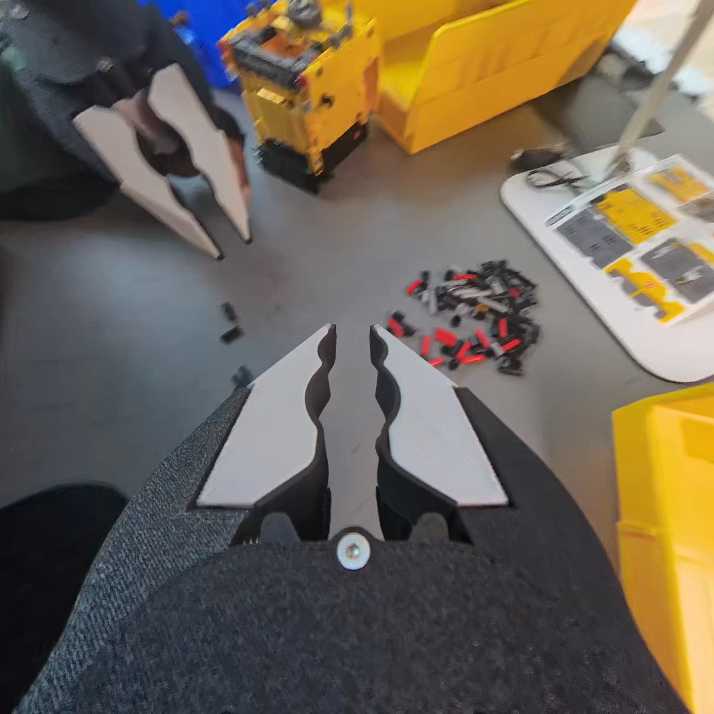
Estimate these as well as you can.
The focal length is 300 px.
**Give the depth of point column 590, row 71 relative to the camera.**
about 14.5 inches

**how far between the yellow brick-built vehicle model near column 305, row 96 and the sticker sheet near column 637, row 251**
about 11.3 inches

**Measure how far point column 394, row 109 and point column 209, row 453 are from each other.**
about 12.9 inches

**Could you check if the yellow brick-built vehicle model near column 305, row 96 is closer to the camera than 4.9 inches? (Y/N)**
N

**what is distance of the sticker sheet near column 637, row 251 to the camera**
about 9.6 inches

